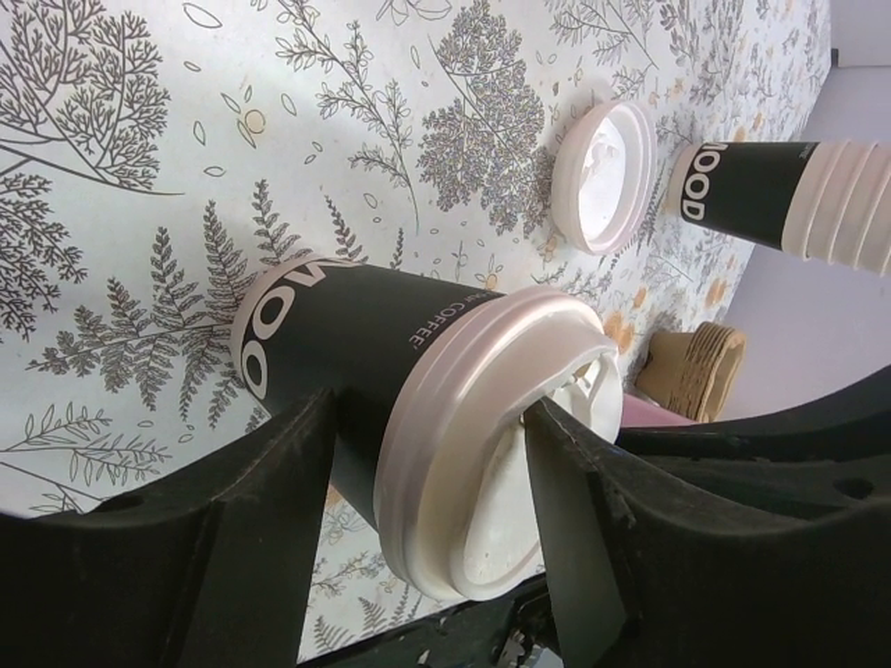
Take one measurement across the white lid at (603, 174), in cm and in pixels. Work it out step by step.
Actual size ≈ 8.9 cm
Opposite edges: (603, 105), (603, 253)
Size in the image = 253 - 105 = 148 px
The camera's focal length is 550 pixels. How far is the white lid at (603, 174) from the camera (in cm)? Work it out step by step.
Distance from the camera = focal length · actual size / size in the image = 550 · 8.9 / 148 = 33.1 cm
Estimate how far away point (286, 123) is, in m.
0.19
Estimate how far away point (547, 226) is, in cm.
33.2
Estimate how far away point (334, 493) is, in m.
0.27
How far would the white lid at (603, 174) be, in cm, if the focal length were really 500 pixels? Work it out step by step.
Distance from the camera = focal length · actual size / size in the image = 500 · 8.9 / 148 = 30.1 cm
